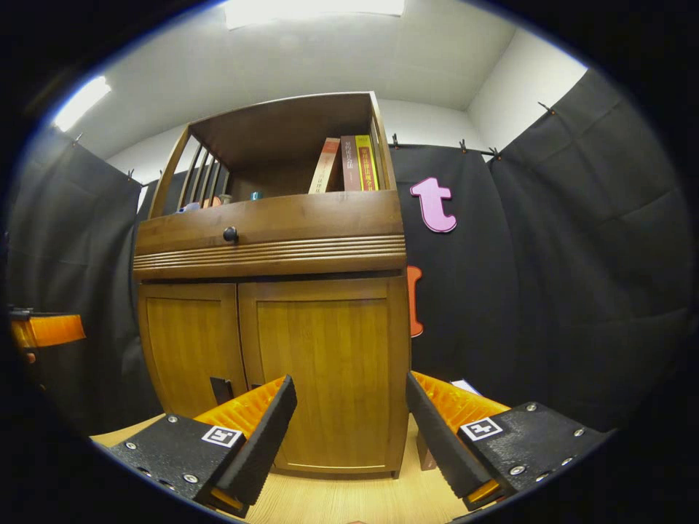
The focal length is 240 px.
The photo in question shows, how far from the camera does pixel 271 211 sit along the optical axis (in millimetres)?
380

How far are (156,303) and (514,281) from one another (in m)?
1.188

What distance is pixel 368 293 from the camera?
36.6cm

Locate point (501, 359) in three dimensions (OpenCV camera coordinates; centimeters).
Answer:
(63.0, 44.4, 72.9)

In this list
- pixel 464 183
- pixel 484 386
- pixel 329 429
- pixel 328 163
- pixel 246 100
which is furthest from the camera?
pixel 246 100

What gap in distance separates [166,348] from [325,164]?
2.109ft

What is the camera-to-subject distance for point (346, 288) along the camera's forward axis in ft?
1.208

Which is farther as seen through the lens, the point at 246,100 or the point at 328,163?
the point at 246,100

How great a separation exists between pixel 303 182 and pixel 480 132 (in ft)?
6.179

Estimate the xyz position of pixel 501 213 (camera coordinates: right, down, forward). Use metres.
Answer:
(0.699, -0.255, 0.886)

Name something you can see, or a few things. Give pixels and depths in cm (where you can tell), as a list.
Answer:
- shoe cabinet (272, 321): 36.2 cm
- wooden floor (338, 498)

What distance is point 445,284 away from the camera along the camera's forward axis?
2.737 feet

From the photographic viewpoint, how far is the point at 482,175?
96.0 centimetres

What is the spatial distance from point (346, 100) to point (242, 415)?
0.788 metres

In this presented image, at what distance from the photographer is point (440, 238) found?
0.877 meters

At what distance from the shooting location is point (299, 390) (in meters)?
0.340

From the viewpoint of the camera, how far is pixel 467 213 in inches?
35.48

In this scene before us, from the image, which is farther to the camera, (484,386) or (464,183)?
(464,183)
